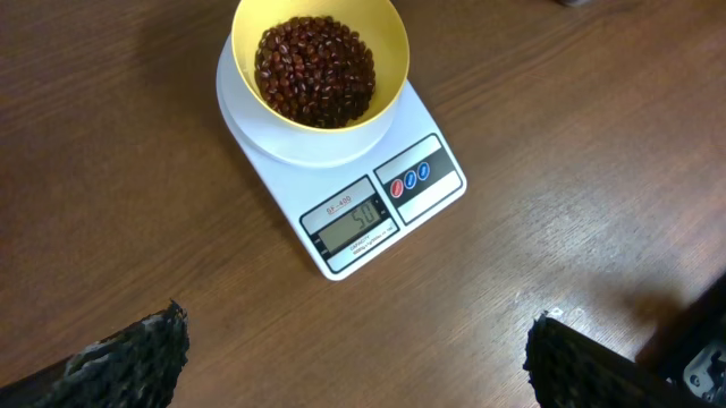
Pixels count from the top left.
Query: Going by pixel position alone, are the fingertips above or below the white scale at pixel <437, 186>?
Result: In the picture, the fingertips are below the white scale at pixel <437, 186>.
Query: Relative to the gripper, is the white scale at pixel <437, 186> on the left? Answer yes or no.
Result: no
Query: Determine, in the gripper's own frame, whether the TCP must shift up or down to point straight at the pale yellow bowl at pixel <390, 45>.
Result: In the tool frame, the vertical direction toward the pale yellow bowl at pixel <390, 45> is up.
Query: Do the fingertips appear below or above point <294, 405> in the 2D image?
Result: In the 2D image, the fingertips are above point <294, 405>.
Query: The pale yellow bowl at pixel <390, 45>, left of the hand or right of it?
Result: It's right for the pale yellow bowl at pixel <390, 45>.
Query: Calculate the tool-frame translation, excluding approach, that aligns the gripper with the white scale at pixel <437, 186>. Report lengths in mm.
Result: Aligning the claw with the white scale at pixel <437, 186> in the end effector's frame takes 65 millimeters to the right and 57 millimeters down.
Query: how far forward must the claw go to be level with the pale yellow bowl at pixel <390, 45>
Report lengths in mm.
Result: It's 228 millimeters.
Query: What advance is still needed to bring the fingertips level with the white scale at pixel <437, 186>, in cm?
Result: I'd say 22.9 centimeters.
